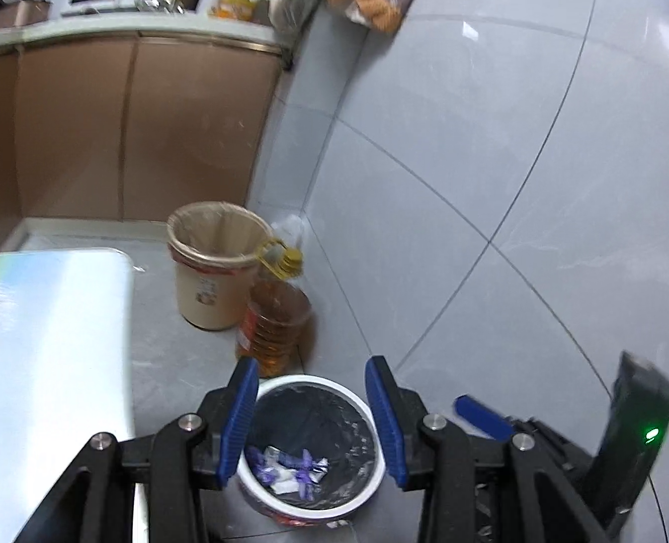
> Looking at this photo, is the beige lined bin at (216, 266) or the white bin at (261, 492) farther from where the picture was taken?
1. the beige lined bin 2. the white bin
1
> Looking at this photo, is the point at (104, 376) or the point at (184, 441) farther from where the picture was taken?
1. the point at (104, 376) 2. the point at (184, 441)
1
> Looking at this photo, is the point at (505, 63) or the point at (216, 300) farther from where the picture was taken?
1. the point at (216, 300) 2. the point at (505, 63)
1
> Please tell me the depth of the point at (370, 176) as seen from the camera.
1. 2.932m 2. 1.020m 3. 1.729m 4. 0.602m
4
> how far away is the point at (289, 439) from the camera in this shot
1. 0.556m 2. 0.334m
1
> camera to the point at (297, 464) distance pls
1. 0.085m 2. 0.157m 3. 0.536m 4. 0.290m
3
